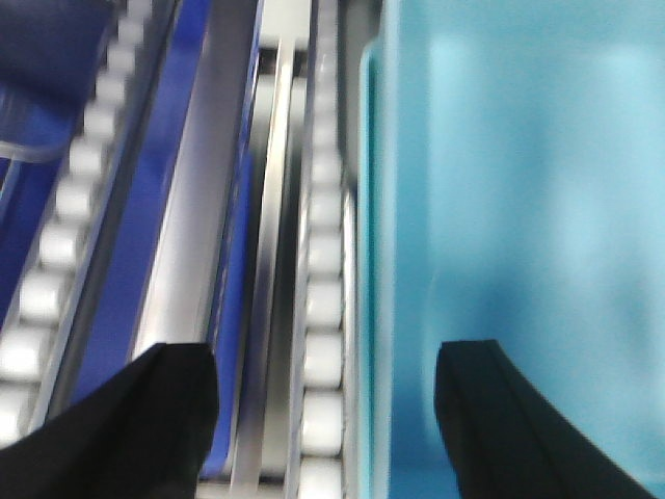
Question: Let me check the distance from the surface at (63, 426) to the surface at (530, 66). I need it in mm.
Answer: About 274mm, straight-line.

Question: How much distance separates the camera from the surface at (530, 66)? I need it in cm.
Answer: Looks like 27.6cm.

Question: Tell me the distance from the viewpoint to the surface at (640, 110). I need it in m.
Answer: Around 0.270m.

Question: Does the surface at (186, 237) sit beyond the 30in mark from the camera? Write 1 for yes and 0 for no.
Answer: 0

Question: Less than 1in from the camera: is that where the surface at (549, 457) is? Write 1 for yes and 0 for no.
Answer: 0

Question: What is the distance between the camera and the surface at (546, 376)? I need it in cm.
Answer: About 24.4cm.

